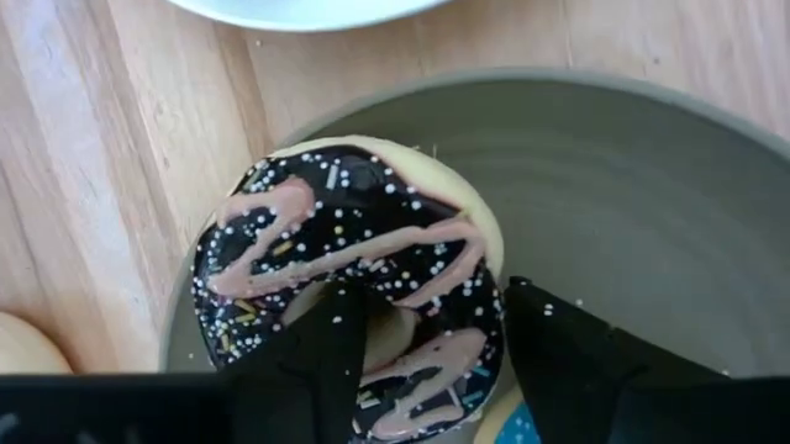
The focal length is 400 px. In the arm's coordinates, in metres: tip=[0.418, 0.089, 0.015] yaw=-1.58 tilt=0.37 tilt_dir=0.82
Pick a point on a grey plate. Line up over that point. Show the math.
Grey plate: at (642, 185)
Going straight down, the gripper lands at: (434, 291)
Gap right in the picture ~ 0.051 m
Gap up in the picture ~ 0.028 m
Picture right, in the arm's axes = (cos(yaw), sin(yaw)) = (cos(-1.58), sin(-1.58)) = (-0.009, -1.000)
Picture up, in the arm's axes = (-sin(yaw), cos(yaw)) = (1.000, -0.009)
Move = gap right * picture right + gap up * picture up = 0.051 * (-0.009, -1.000) + 0.028 * (1.000, -0.009) = (0.028, -0.051) m
Goal = tip + move = (0.418, 0.089) + (0.028, -0.051) = (0.446, 0.038) m
Distance to move = sqrt(0.028**2 + (-0.051)**2) = 0.058 m
Already lined up (within 0.02 m)? 0.058 >= 0.02, so no
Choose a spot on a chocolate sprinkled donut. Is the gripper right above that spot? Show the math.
Chocolate sprinkled donut: at (358, 278)
Going straight down, the gripper lands at: (434, 291)
Gap right in the picture ~ -0.013 m
Gap up in the picture ~ 0.009 m
Picture right, in the arm's axes = (cos(yaw), sin(yaw)) = (cos(-1.58), sin(-1.58)) = (-0.009, -1.000)
Picture up, in the arm's axes = (-sin(yaw), cos(yaw)) = (1.000, -0.009)
Move = gap right * picture right + gap up * picture up = -0.013 * (-0.009, -1.000) + 0.009 * (1.000, -0.009) = (0.009, 0.013) m
Goal = tip + move = (0.418, 0.089) + (0.009, 0.013) = (0.427, 0.102) m
Distance to move = sqrt(0.009**2 + 0.013**2) = 0.016 m
Lined up (within 0.02 m)? 0.016 < 0.02, so yes
